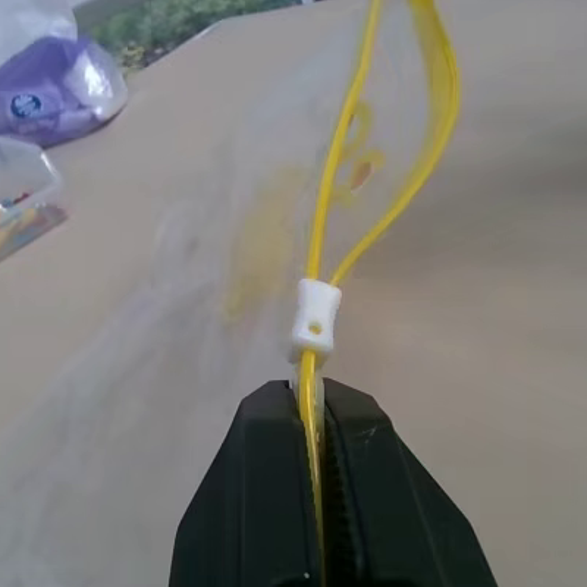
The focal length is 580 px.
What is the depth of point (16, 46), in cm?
49.5
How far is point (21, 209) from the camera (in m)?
0.351
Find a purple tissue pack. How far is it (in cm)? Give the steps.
Pixel: (60, 88)
Edges: (17, 52), (73, 137)
Size in the image = sqrt((73 - 17)**2 + (137 - 52)**2) = 102 px
Real size ~ 8.2 cm
Distance from the camera = focal length * real size / size in the image = 580 * 8.2 / 102 = 46.6 cm
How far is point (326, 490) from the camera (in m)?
0.073
